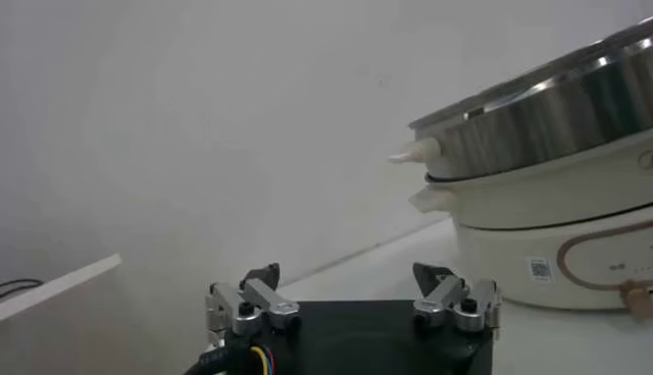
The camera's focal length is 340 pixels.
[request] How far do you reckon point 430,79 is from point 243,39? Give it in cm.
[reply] About 38.9 centimeters apart.
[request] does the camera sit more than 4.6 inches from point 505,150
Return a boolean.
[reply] true
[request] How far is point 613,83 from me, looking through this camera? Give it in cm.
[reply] The camera is 23.7 centimeters from point 613,83.
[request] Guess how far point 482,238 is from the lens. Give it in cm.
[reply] Looks like 33.9 centimeters.
